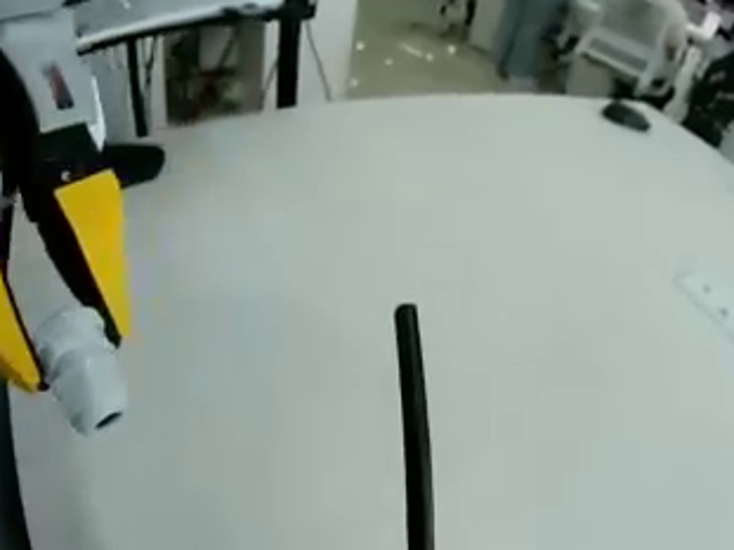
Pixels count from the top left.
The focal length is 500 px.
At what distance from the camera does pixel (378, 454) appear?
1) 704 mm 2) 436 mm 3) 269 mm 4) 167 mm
3
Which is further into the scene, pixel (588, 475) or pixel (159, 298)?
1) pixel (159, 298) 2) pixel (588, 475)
1
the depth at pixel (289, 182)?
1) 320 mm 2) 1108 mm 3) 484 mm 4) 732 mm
3
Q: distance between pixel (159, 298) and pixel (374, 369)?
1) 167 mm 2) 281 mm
1
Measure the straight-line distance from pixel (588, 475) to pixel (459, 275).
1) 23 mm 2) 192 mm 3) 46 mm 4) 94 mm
2
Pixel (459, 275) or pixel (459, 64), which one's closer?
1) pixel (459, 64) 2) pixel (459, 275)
2
